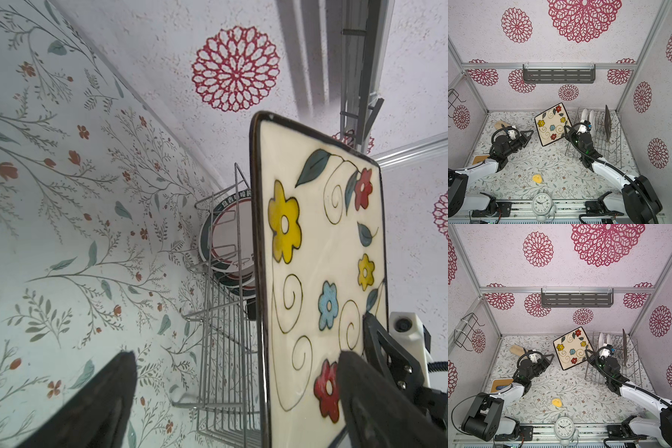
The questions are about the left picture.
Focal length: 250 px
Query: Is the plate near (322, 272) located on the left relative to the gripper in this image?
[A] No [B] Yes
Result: A
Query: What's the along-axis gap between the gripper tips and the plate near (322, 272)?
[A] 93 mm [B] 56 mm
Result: A
